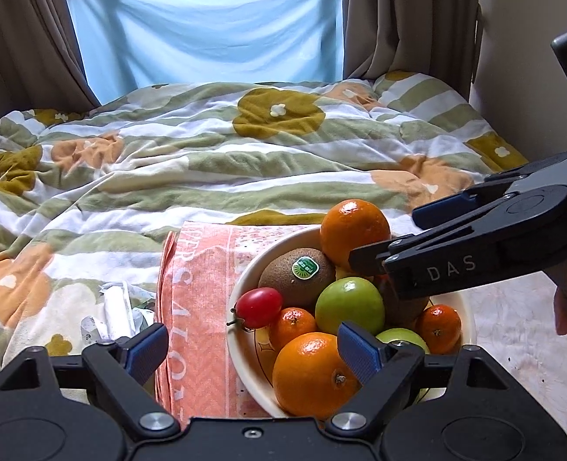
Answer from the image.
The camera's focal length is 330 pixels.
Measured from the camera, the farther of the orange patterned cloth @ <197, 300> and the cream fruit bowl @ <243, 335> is the orange patterned cloth.
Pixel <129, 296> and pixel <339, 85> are 1013 mm apart.
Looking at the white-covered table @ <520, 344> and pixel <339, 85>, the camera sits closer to the white-covered table @ <520, 344>.
